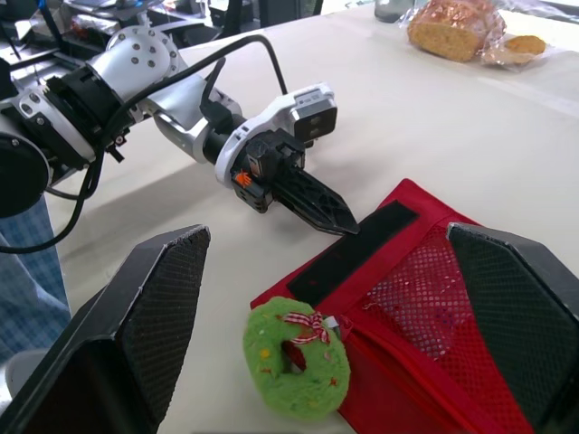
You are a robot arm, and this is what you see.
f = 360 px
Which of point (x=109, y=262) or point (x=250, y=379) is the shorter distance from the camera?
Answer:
point (x=250, y=379)
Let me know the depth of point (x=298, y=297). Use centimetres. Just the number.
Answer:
25.2
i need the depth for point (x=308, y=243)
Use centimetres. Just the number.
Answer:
29.4
